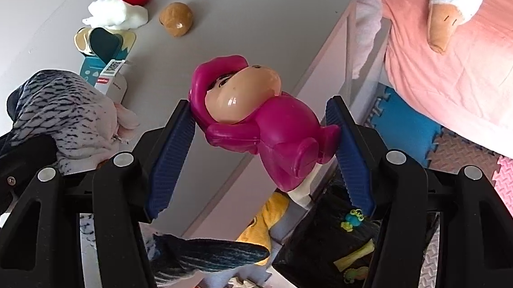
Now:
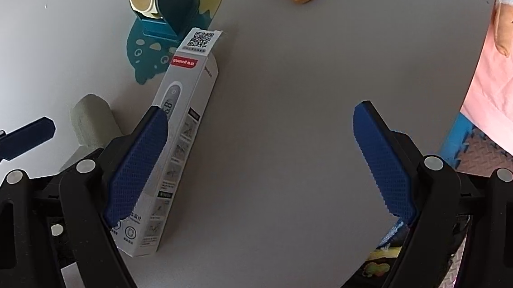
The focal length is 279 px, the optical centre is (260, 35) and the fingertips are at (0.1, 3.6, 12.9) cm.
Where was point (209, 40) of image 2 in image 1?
[117, 66]
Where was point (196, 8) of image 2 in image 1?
[120, 46]
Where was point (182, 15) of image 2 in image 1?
[111, 52]
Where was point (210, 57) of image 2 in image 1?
[117, 77]
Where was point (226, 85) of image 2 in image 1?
[131, 95]
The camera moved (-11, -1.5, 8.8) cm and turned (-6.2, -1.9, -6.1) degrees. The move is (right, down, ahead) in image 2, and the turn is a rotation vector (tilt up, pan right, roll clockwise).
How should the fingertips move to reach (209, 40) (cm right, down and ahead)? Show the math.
Same point in image 1: (117, 66)
Lens distortion: too large to triangulate
Estimated depth ≈ 18.9 cm
Right of the camera = (x - centre x) × depth / focal length = (209 - 260) × 18.9 / 279 = -3.5 cm
Down from the camera = (y - centre y) × depth / focal length = (40 - 35) × 18.9 / 279 = 0.3 cm
Offset = (right, down, depth) - fingertips = (-3.5, 0.3, 18.9) - (0.1, 3.6, 12.9) = (-3.6, -3.3, 6.0) cm
If I closed now, would that point be between the fingertips? no
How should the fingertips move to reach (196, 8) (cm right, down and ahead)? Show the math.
Same point in image 1: (120, 46)
Lens distortion: too large to triangulate
Estimated depth ≈ 24.0 cm
Right of the camera = (x - centre x) × depth / focal length = (196 - 260) × 24.0 / 279 = -5.5 cm
Down from the camera = (y - centre y) × depth / focal length = (8 - 35) × 24.0 / 279 = -2.3 cm
Offset = (right, down, depth) - fingertips = (-5.5, -2.3, 24.0) - (0.1, 3.6, 12.9) = (-5.6, -5.9, 11.1) cm
If I closed now, would that point be between the fingertips? no
